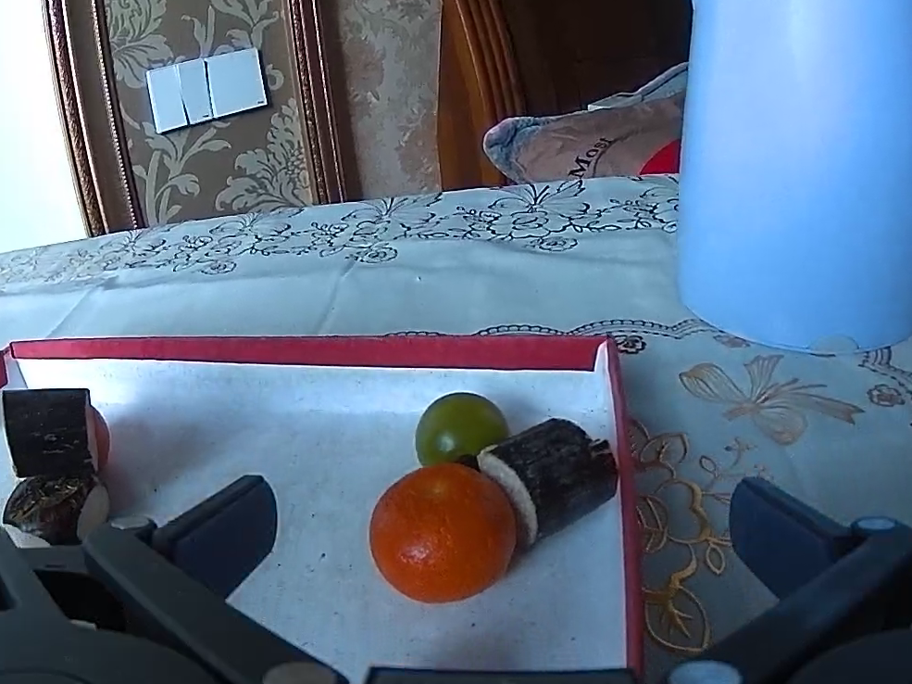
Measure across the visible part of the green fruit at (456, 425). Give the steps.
Real size ≈ 3.1 cm
Edge pixels: (415, 437), (502, 413)
Size in the image = sqrt((502 - 415)^2 + (437 - 413)^2) = 90 px
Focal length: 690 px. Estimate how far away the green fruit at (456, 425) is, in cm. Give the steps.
Depth = focal length * real size / size in the image = 690 * 3.1 / 90 = 23.8 cm
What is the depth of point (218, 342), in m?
0.294
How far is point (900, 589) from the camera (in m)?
0.074
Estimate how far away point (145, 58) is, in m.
0.803
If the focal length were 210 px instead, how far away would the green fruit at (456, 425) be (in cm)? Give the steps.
Depth = focal length * real size / size in the image = 210 * 3.1 / 90 = 7.2 cm
